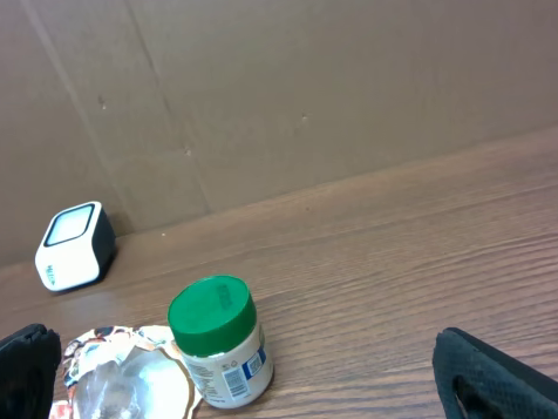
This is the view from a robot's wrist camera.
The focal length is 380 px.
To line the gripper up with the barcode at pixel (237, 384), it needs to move 0.5 inches left.
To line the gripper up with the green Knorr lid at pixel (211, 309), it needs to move 1.3 inches left.
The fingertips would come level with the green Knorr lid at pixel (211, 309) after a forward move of 6.1 inches.
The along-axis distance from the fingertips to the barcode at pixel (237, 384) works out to 5.2 inches.
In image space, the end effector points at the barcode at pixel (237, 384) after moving down.
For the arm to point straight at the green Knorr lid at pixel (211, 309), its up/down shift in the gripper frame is 4.6 inches down.
